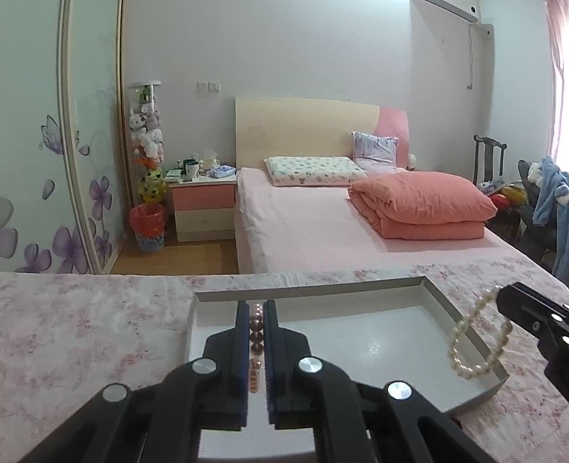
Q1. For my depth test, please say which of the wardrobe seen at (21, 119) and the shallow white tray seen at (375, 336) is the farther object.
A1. the wardrobe

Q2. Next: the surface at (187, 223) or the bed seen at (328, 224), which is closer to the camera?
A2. the bed seen at (328, 224)

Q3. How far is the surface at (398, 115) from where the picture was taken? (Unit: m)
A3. 2.22 m

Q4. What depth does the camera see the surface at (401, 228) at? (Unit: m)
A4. 1.23 m

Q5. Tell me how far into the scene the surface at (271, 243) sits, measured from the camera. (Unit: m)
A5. 1.18 m

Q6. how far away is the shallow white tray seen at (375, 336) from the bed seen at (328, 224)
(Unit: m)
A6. 1.07 m

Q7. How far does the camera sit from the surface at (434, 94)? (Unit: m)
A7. 2.26 m

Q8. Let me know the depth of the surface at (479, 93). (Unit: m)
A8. 2.32 m

